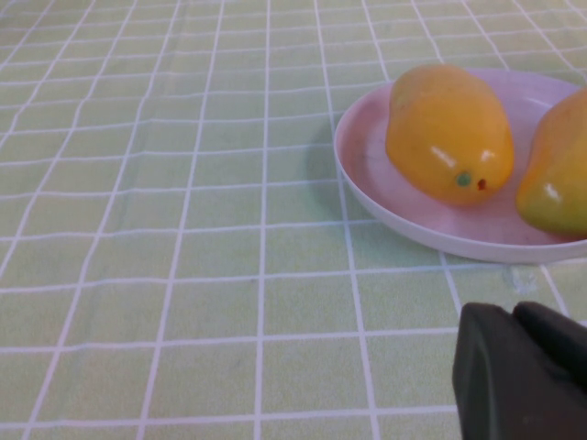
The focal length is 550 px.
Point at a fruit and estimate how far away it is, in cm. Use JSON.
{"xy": [449, 144], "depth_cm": 28.6}
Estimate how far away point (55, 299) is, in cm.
29.6
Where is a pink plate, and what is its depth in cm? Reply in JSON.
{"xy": [490, 233], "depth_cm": 30.8}
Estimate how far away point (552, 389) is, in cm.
7.9
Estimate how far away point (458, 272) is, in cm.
29.1
